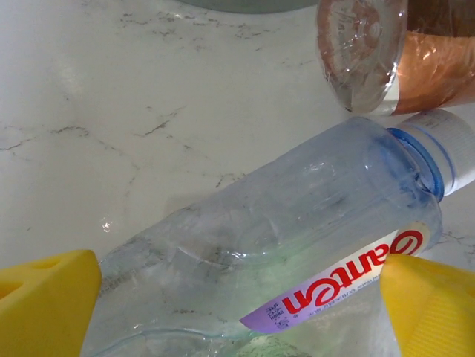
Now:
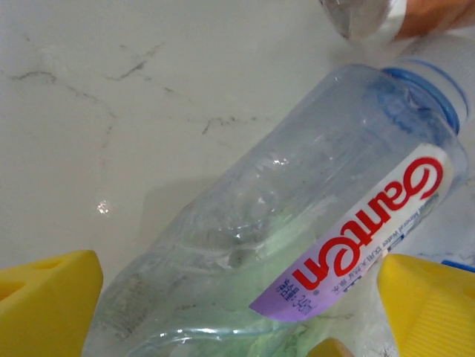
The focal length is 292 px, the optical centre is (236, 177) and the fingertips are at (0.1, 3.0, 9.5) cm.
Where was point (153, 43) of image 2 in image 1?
[176, 105]
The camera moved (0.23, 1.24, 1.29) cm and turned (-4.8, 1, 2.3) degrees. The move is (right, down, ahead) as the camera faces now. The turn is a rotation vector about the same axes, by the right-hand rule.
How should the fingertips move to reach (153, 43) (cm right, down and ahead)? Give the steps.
In image 1: (176, 105)
Lens distortion: small
Without the rotation = (176, 105) rotated by (4.8, -1, -2.3) degrees = (166, 81)
Disparity in y = 81 - 43 = 38 px
Pixels from centre = 81 - 177 = -96 px
Depth = (focal length * move down - pixels from centre * move ahead) / disparity = (292 * 1.24 - (-96) * 1.29) / 38 = (362.08 - (-123.84)) / 38 = 485.92 / 38 = 12.8 cm
Right of the camera = (x - centre x) * depth / focal length = (153 - 236) * 12.8 / 292 = -3.6 cm
Down from the camera = (y - centre y) * depth / focal length = (43 - 177) * 12.8 / 292 = -5.9 cm
From the fingertips = (right, down, depth) - fingertips = (-3.6, -5.9, 12.8) - (0.1, 3.0, 9.5) = (-3.7, -8.9, 3.3) cm
Between the fingers? no
